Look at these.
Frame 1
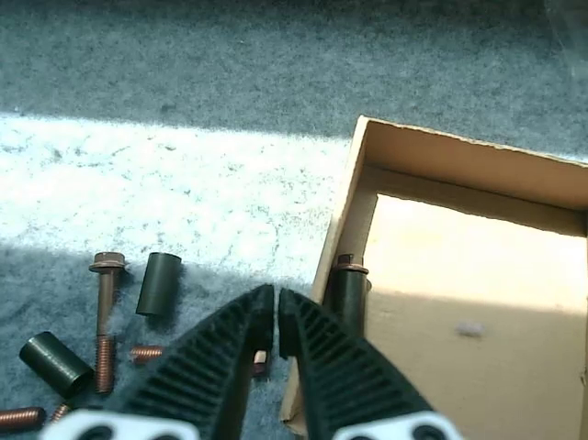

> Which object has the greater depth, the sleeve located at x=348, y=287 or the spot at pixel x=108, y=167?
the spot at pixel x=108, y=167
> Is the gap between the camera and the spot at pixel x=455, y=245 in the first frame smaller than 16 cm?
no
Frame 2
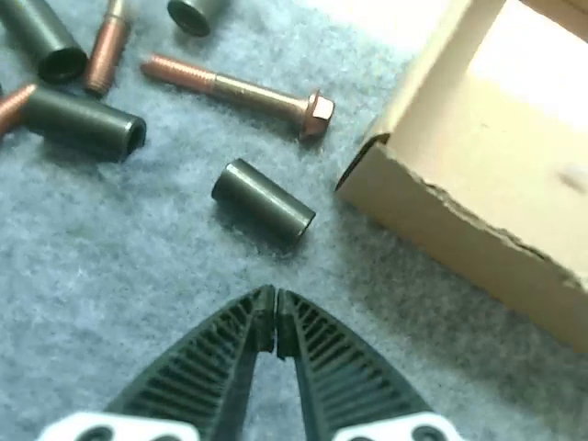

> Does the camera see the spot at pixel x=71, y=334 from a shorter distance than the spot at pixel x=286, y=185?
yes
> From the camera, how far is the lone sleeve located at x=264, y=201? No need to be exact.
about 14 cm
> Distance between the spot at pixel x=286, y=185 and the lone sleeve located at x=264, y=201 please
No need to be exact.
about 2 cm
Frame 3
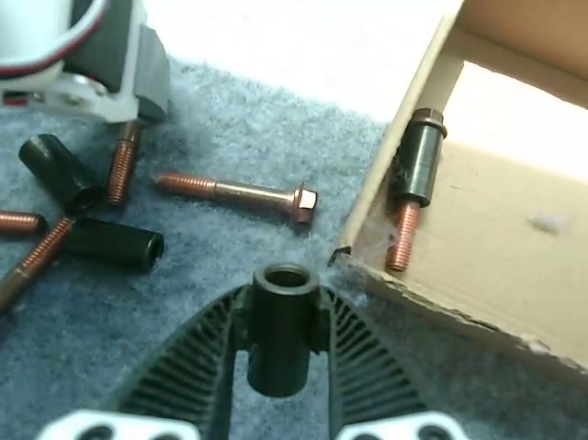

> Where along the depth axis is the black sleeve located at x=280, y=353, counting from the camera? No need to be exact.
about 12 cm
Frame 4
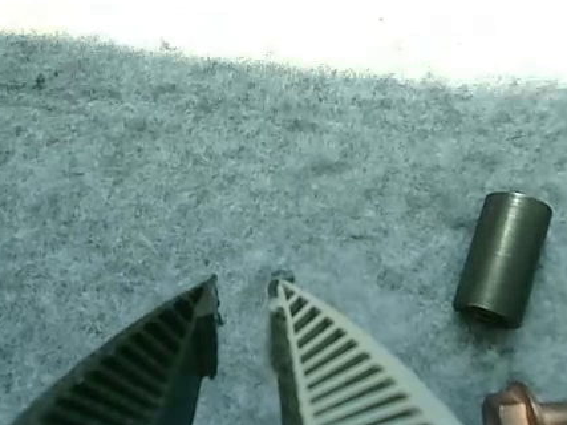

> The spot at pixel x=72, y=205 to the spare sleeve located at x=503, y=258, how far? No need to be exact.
about 13 cm
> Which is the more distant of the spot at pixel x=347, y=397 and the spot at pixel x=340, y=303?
the spot at pixel x=340, y=303
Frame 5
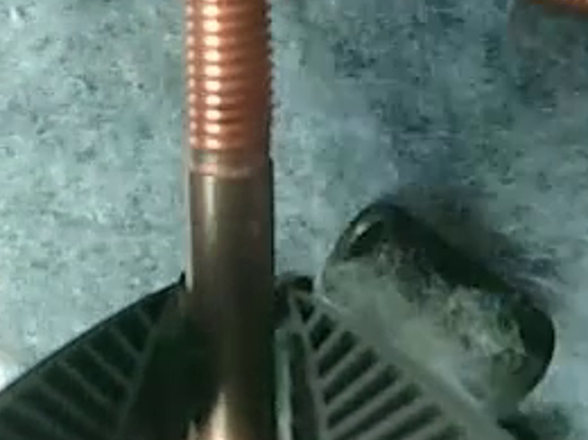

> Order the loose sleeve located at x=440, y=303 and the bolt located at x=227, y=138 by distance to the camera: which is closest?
the bolt
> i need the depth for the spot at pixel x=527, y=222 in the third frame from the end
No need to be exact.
about 19 cm
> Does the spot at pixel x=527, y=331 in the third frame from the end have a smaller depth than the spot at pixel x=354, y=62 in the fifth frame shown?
no
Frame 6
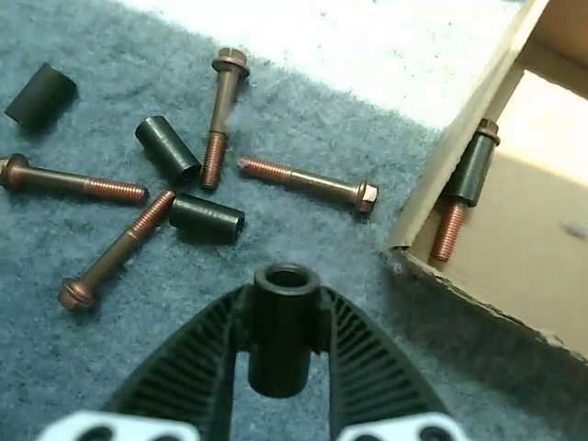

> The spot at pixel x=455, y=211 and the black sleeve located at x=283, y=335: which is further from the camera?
the spot at pixel x=455, y=211
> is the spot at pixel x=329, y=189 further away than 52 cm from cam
no
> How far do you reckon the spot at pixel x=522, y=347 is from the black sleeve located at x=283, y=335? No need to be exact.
about 15 cm
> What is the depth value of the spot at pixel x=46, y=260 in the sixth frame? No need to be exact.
about 21 cm
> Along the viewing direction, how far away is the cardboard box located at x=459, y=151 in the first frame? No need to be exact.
about 22 cm
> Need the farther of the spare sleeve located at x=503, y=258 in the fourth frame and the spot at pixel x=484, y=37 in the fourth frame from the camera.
the spot at pixel x=484, y=37 in the fourth frame
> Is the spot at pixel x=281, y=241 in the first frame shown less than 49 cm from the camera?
yes
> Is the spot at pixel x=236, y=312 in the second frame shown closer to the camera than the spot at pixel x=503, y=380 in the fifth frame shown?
yes
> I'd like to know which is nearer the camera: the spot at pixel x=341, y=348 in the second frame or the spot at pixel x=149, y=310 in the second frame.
the spot at pixel x=341, y=348 in the second frame
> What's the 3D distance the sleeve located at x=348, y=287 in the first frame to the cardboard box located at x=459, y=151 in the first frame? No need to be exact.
about 9 cm
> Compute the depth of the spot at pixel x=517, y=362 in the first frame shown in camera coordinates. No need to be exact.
about 22 cm
